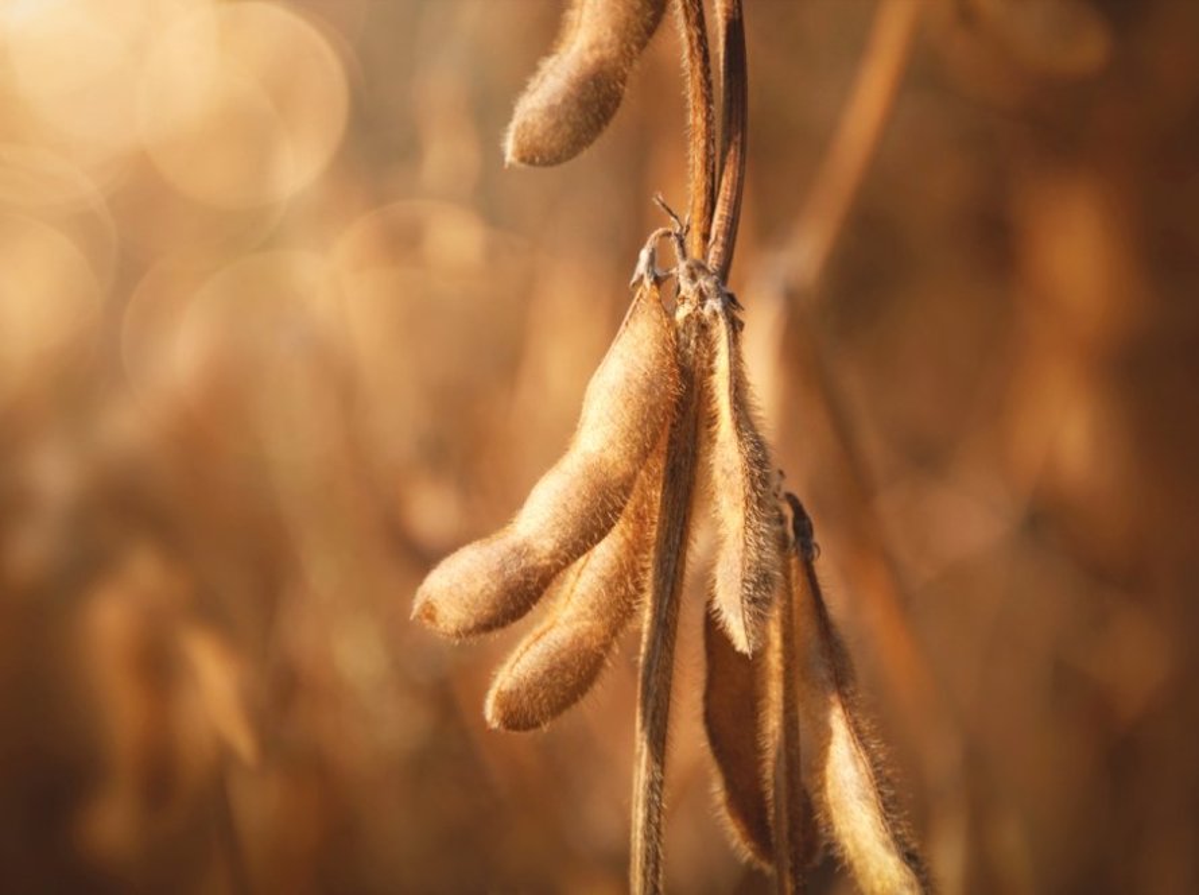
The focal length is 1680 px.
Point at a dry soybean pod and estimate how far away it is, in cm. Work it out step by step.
Pixel: (740, 483)
Edges: (718, 281), (753, 650)
Size in the image = sqrt((753 - 718)**2 + (650 - 281)**2) = 371 px
True size ~ 4.2 cm
Distance from the camera = focal length * true size / size in the image = 1680 * 4.2 / 371 = 19.0 cm
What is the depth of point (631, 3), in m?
0.20
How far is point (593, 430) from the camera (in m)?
0.19
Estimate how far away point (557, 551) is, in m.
0.19
